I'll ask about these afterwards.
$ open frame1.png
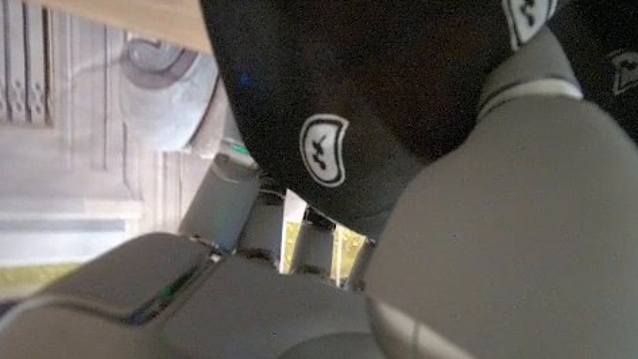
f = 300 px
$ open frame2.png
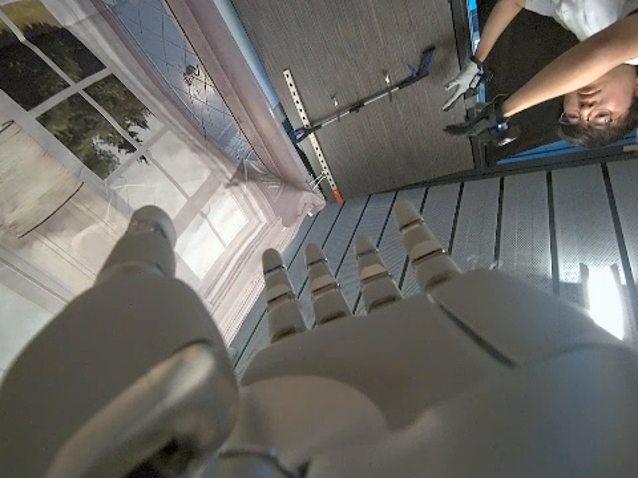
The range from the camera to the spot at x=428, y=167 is 73.5 inches.
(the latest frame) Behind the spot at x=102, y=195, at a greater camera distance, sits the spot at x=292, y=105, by 52.6 inches.
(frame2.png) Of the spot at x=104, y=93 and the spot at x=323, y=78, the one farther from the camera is the spot at x=323, y=78.
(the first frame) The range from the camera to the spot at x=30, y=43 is 12.3 inches.
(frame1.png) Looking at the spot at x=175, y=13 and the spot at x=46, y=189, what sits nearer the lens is the spot at x=175, y=13.
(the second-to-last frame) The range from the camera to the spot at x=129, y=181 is 13.3 inches.
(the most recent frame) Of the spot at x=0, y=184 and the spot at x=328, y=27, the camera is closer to the spot at x=0, y=184.
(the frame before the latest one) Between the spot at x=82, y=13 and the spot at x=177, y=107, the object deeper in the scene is the spot at x=177, y=107.
